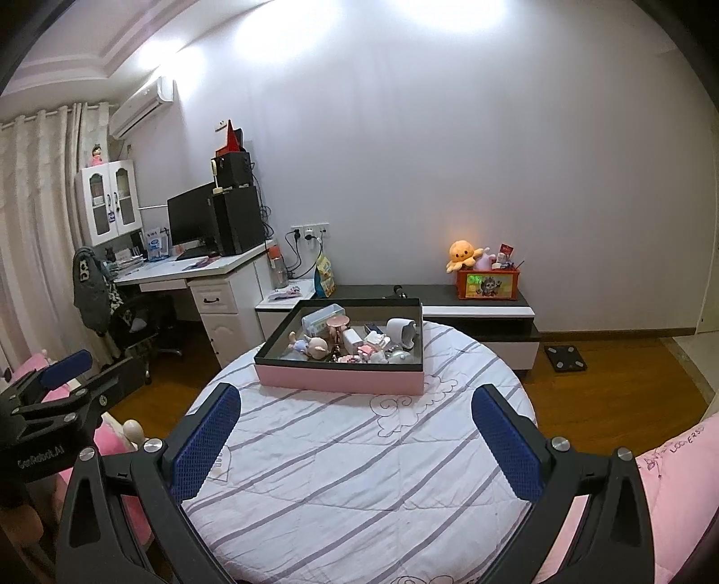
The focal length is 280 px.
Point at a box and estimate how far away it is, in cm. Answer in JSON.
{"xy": [320, 376], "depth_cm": 42.5}
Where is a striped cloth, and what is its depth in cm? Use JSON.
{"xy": [320, 487], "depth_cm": 27.6}
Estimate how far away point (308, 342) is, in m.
0.51
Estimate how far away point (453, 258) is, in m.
1.35
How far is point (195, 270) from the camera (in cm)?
128.6
